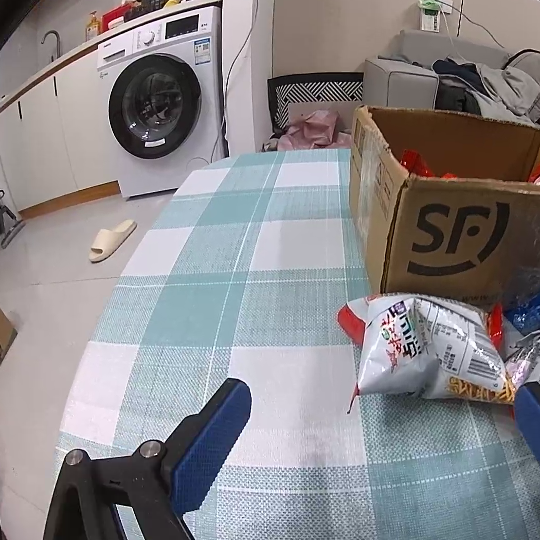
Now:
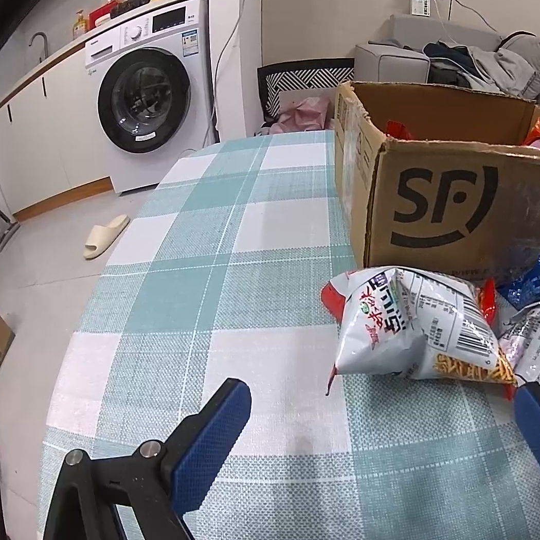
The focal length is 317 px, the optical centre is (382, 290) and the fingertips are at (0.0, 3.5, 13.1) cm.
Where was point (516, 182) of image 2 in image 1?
[525, 216]
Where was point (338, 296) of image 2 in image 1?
[356, 320]
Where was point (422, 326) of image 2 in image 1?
[436, 351]
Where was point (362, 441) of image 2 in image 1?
[376, 455]
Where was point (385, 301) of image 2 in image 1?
[404, 328]
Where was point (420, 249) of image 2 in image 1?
[434, 277]
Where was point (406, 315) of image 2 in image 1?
[422, 340]
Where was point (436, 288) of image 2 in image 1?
[450, 317]
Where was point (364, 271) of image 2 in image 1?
[384, 299]
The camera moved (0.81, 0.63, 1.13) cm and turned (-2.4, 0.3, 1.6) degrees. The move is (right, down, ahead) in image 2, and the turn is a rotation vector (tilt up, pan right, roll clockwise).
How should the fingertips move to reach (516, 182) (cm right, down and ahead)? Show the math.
In image 1: (525, 216)
Lens distortion: too large to triangulate
Estimated depth ≈ 14.9 cm
Right of the camera ≈ 7.0 cm
Down from the camera ≈ -5.6 cm
Offset = (right, down, depth) - fingertips = (7.0, -5.6, 14.9) - (0.0, 3.5, 13.1) = (7.0, -9.1, 1.8) cm
If I closed now, would that point be between the fingertips? no
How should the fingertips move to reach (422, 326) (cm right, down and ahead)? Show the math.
In image 1: (436, 351)
Lens distortion: too large to triangulate
Estimated depth ≈ 13.5 cm
Right of the camera = (x - centre x) * depth / focal length = (422 - 382) * 13.5 / 317 = 1.7 cm
Down from the camera = (y - centre y) * depth / focal length = (326 - 290) * 13.5 / 317 = 1.5 cm
Offset = (right, down, depth) - fingertips = (1.7, 1.5, 13.5) - (0.0, 3.5, 13.1) = (1.7, -2.0, 0.4) cm
If I closed now, would that point be between the fingertips? maybe
